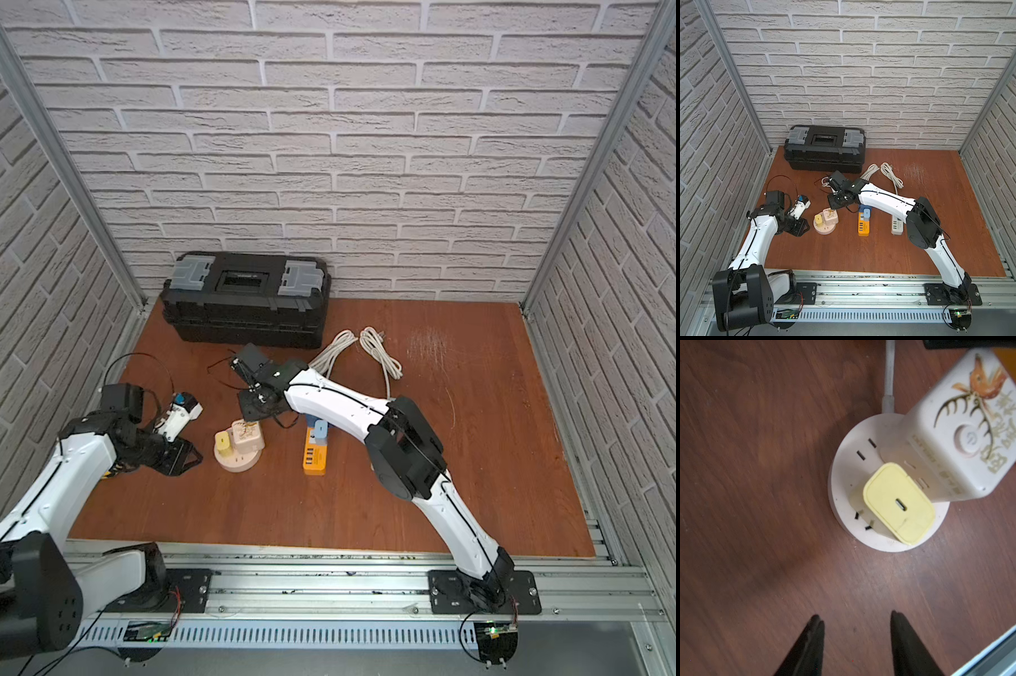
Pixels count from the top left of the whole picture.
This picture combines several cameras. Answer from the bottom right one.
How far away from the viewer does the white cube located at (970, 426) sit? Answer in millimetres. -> Approx. 90 millimetres
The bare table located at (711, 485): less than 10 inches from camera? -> Yes
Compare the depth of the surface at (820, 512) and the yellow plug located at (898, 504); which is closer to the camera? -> The yellow plug located at (898, 504)
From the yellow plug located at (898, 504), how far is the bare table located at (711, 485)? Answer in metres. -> Approx. 0.142 metres
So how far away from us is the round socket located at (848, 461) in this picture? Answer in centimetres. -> Approx. 14.4 centimetres
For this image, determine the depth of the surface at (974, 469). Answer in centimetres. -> Approx. 9.1 centimetres
